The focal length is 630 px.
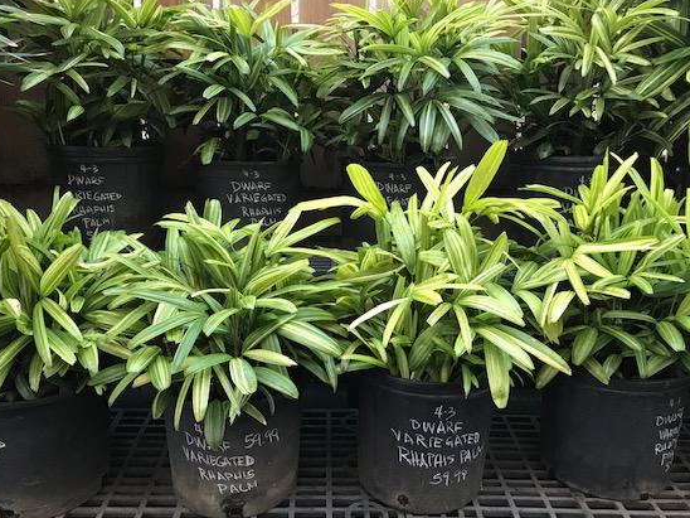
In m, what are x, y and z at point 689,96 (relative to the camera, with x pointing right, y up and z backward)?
(0.87, 0.41, -1.58)

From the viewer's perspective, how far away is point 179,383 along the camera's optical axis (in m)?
1.27

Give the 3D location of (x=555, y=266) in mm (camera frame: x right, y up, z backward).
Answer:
(412, -15, -1229)

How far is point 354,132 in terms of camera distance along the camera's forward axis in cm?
162

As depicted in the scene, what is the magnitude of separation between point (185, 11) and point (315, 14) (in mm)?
457

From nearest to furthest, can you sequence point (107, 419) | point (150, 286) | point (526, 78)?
1. point (150, 286)
2. point (107, 419)
3. point (526, 78)

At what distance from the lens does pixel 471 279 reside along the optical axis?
1.20 meters

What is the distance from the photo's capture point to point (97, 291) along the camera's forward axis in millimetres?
1269

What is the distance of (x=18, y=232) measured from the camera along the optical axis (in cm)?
119

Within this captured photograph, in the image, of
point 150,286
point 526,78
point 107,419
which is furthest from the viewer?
point 526,78

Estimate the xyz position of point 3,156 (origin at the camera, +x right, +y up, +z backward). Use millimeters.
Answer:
(-1031, 308, -1908)

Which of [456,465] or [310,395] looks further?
[310,395]

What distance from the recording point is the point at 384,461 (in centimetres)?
130

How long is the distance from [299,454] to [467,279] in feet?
1.87

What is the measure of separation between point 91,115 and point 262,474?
98cm

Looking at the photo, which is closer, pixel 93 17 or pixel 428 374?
pixel 428 374

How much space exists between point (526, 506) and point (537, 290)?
461mm

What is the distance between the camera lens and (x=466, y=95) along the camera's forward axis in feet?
4.97

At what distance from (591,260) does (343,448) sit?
0.76 meters

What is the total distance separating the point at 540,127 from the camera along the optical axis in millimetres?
1686

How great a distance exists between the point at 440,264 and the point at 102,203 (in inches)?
37.3

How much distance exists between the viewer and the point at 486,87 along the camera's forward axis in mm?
1580
